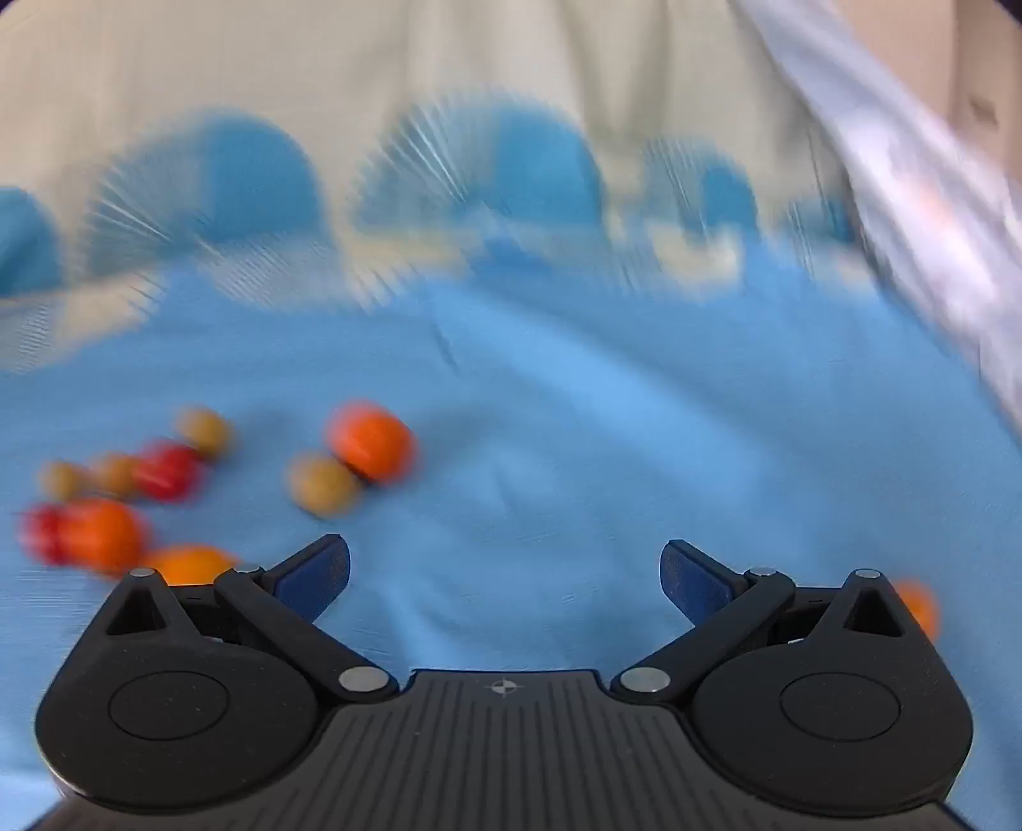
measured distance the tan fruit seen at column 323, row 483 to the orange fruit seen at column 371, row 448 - 2.7 cm
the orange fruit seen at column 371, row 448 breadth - 4.5 cm
